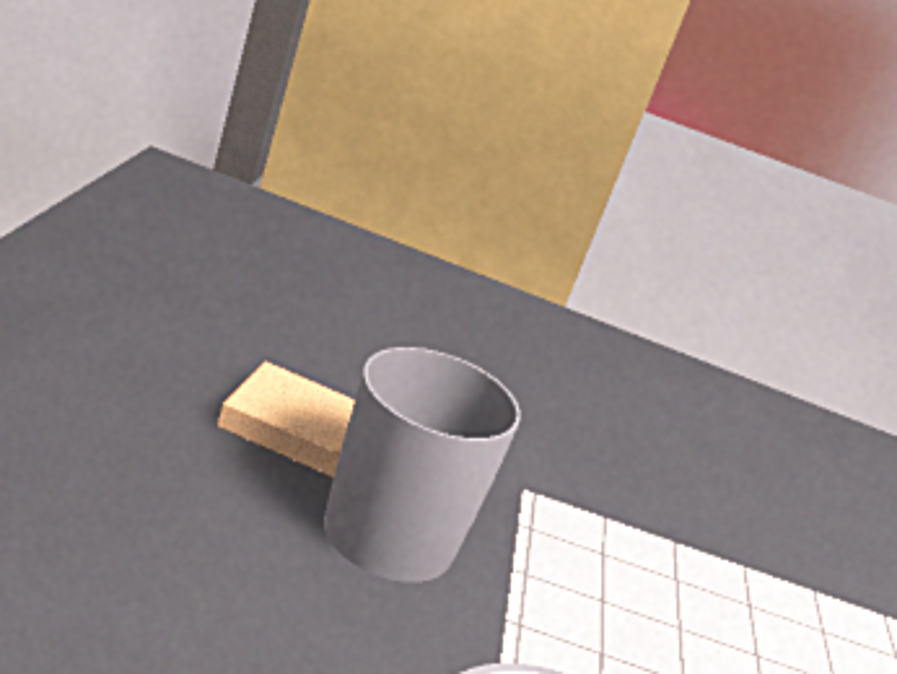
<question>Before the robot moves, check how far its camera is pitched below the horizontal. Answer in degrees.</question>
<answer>26°</answer>
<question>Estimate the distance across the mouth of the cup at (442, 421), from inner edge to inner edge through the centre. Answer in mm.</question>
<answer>60 millimeters</answer>
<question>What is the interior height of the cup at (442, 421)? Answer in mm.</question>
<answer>64 millimeters</answer>
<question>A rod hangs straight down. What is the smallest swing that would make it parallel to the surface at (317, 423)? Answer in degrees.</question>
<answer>90°</answer>
